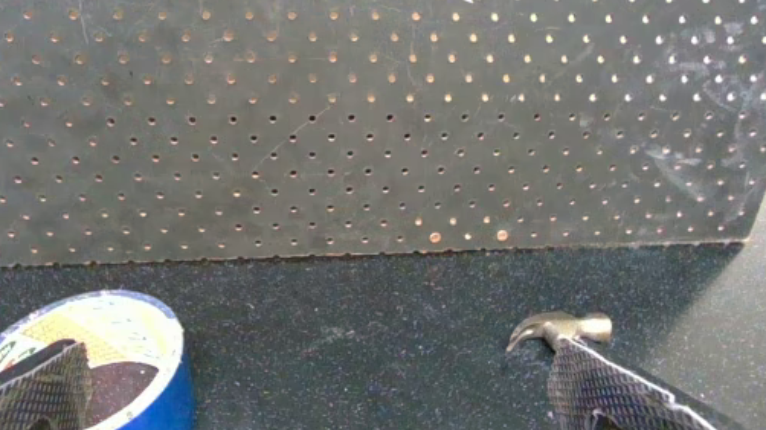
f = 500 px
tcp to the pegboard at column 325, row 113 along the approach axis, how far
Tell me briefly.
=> 0.253 meters in the pointing direction.
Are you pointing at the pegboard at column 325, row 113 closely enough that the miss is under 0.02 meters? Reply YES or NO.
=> NO
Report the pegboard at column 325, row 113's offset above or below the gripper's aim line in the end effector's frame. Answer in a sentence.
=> The gripper should go 0.040 meters down.
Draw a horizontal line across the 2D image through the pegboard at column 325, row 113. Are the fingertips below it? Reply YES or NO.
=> YES.
